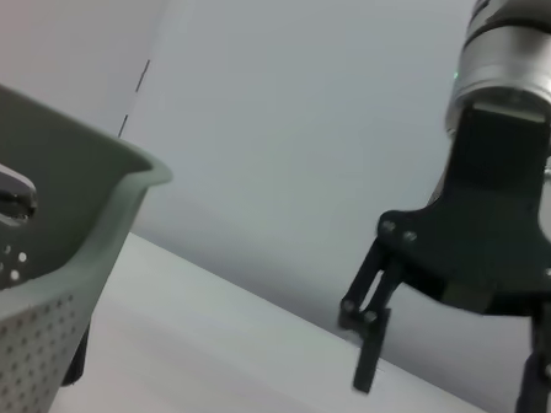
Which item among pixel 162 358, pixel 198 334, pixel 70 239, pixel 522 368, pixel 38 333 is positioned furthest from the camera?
pixel 522 368

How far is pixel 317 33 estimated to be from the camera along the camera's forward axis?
0.895 meters

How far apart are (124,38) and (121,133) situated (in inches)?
5.38

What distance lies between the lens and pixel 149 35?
3.045 ft

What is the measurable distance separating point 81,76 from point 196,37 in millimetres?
176

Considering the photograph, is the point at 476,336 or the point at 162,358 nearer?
the point at 162,358

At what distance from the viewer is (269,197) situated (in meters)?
0.924

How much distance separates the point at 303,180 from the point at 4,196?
1.650 feet

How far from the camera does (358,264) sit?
91.1cm

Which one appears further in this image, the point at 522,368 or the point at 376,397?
the point at 522,368

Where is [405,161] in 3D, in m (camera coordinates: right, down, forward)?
(0.153, -0.053, 0.889)

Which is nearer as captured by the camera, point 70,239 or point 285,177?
point 70,239

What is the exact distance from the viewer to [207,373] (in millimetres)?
623

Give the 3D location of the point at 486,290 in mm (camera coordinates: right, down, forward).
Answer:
(101, 41, 364)

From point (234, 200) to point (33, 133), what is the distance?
1.866 feet

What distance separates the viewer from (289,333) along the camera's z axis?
2.649ft

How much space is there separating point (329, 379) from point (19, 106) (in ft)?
1.502

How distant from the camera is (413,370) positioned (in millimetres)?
909

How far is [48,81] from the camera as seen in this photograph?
0.748 metres

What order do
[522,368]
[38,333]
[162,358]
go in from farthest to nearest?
[522,368]
[162,358]
[38,333]

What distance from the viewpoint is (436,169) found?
2.899 feet

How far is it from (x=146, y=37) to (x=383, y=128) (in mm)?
309

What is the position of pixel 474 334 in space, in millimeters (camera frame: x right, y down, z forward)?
(234, 152, 891)
